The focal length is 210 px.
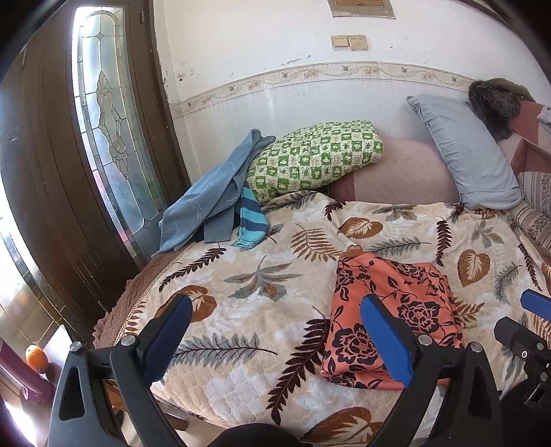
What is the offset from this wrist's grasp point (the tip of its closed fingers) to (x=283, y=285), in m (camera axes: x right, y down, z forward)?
(0.020, 0.070, 0.316)

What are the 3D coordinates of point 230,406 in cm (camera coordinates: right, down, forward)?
(-6.8, 26.6, 24.7)

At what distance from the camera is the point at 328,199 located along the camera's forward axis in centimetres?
70.2

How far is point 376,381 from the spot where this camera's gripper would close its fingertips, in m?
0.237

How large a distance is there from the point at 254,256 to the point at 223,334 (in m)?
0.234

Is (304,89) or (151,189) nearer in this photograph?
(304,89)

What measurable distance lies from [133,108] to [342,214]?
110.7 cm

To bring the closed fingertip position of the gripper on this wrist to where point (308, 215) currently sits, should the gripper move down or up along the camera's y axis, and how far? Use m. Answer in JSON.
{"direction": "up", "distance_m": 0.102}

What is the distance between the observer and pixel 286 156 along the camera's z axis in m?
0.703

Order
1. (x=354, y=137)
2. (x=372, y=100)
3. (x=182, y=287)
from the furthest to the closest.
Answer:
(x=372, y=100) → (x=354, y=137) → (x=182, y=287)

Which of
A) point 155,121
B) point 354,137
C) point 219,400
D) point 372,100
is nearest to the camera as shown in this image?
point 219,400

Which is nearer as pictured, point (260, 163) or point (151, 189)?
point (260, 163)

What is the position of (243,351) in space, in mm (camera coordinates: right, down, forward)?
(-52, 196, 320)

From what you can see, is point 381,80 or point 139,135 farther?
point 139,135

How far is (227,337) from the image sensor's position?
1.149 ft

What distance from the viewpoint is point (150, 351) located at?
62 mm

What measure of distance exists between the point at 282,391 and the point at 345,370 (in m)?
0.104

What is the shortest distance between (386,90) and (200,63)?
100.7 centimetres

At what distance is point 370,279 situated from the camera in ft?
1.132

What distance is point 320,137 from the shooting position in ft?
2.329

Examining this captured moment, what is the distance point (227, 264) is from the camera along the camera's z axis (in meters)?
0.542

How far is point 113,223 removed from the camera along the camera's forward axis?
2.441 feet

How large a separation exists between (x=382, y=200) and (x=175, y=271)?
739mm

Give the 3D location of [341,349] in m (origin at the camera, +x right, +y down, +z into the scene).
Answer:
(0.088, 0.147, 0.239)

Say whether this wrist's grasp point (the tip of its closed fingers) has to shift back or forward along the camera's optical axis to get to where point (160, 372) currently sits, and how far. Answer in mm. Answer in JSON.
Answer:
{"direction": "back", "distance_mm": 68}

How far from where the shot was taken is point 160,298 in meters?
0.445

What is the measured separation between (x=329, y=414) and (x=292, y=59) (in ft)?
4.077
